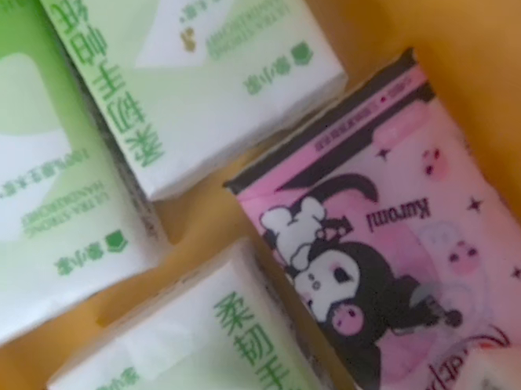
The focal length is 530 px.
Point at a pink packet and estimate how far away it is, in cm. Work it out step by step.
Location: (405, 252)
Endpoints: (311, 311), (496, 194)
Span in pixels = sqrt((496 - 311)^2 + (311 - 194)^2) = 219 px
True span: about 4.9 cm
Distance = focal length * true span / span in pixels = 530 * 4.9 / 219 = 11.9 cm
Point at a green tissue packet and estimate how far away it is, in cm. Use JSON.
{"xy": [23, 213], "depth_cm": 11.9}
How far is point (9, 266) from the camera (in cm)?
11.9
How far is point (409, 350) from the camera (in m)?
0.12
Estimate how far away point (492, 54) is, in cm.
10.4
